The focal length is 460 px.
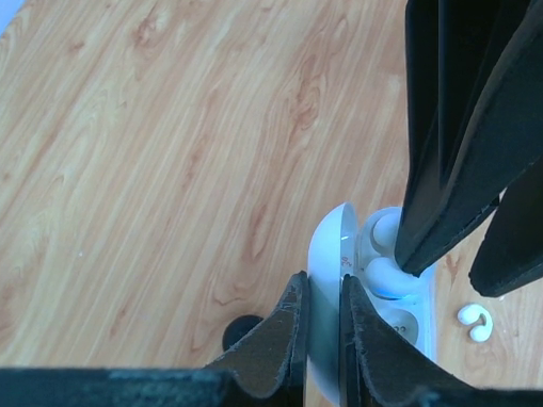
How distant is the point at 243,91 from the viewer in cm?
44.8

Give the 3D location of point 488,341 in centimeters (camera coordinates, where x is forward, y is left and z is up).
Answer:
(32.2, -16.1, -10.3)

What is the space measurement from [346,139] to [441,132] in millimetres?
305

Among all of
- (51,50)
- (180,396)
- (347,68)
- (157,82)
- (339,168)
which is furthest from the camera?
(51,50)

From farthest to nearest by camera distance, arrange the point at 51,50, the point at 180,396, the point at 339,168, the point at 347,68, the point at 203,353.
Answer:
the point at 51,50 → the point at 347,68 → the point at 339,168 → the point at 203,353 → the point at 180,396

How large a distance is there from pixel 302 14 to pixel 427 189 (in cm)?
40.0

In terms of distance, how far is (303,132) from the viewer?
419 mm

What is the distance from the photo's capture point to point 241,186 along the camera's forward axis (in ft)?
1.342

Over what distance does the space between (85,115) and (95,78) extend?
43mm

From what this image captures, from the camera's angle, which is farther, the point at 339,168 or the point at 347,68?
the point at 347,68

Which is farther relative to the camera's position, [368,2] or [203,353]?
[368,2]

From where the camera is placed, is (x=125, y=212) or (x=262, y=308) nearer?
(x=262, y=308)

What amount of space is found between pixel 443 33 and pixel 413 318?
0.282 ft

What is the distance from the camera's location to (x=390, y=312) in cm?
14.5

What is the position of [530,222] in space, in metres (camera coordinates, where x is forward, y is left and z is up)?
(0.117, -0.070, -0.005)

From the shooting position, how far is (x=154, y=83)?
469 millimetres

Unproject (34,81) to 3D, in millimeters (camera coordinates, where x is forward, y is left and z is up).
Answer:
(495, 233, 120)

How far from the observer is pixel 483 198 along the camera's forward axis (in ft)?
0.310

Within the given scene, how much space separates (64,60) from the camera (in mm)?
500

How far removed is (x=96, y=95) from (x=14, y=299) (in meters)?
0.203

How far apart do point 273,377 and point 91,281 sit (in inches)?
14.38

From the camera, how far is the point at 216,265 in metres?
0.386

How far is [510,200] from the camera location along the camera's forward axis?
0.128m
